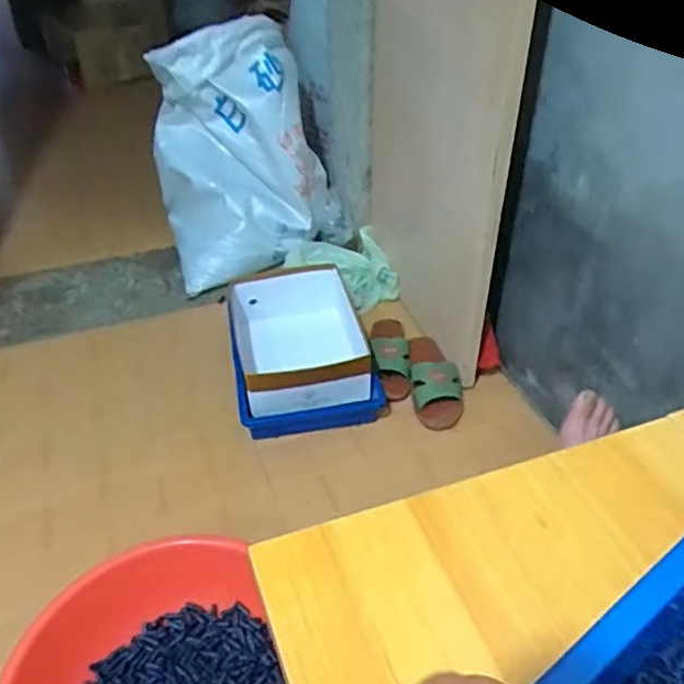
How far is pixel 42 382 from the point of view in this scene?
45.71 inches

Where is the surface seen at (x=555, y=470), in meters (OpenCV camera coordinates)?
(0.134, 0.081, 0.398)

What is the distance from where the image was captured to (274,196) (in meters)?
1.372

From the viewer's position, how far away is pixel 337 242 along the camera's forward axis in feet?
4.712

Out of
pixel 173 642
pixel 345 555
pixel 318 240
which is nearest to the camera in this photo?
pixel 345 555

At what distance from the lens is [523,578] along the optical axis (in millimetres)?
337

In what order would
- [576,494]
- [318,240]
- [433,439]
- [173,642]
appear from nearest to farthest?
[576,494]
[173,642]
[433,439]
[318,240]

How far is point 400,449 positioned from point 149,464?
411mm

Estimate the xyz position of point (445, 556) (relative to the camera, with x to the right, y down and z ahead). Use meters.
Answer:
(0.056, 0.117, 0.344)

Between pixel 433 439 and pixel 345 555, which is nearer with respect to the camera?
pixel 345 555

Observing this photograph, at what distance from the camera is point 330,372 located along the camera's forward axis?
1.045 m

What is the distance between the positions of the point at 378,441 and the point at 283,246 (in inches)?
21.95

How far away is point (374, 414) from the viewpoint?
1086mm

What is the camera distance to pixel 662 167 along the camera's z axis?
28.95 inches

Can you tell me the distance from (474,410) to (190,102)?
833 mm

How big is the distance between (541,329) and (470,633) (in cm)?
80.7

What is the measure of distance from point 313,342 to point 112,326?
416mm

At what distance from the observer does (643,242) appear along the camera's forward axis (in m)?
0.799

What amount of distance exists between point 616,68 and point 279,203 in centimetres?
76.4

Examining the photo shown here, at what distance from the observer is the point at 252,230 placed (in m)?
1.352

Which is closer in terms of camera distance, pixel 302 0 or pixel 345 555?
pixel 345 555

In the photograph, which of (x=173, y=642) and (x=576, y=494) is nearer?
(x=576, y=494)

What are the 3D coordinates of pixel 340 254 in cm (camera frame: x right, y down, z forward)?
(-0.4, -19.8, 143.4)
